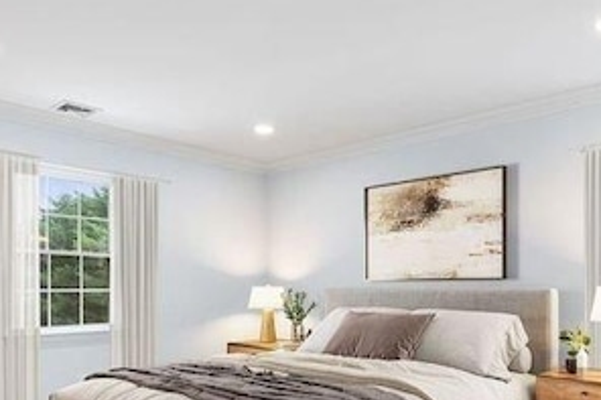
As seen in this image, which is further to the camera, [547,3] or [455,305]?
[455,305]

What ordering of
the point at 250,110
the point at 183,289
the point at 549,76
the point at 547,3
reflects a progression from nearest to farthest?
1. the point at 547,3
2. the point at 549,76
3. the point at 250,110
4. the point at 183,289

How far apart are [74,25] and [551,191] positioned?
327 cm

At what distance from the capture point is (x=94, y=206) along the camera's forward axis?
4962 millimetres

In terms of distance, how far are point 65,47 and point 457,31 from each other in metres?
2.19

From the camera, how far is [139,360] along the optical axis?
4.83 m

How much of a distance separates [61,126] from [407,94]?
8.96 feet

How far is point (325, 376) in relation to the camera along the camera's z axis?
10.6 feet

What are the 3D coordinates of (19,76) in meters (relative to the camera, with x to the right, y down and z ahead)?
(-1.79, -0.76, 3.81)

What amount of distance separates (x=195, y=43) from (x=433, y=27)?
4.29 ft

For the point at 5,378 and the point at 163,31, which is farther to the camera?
the point at 5,378

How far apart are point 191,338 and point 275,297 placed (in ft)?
2.94

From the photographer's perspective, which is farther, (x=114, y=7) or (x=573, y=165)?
(x=573, y=165)

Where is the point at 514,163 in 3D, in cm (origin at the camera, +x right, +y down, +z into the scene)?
(163, -25, 436)

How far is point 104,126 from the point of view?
16.0 ft

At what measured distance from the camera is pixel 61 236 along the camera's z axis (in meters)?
4.74

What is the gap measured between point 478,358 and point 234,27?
2.45 meters

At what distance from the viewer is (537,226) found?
418cm

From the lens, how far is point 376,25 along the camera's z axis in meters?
3.14

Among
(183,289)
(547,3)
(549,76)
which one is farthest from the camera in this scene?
(183,289)

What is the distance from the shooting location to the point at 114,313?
486 centimetres

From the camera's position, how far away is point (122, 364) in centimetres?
474

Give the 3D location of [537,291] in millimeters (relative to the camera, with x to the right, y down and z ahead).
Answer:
(1679, 662, 3945)
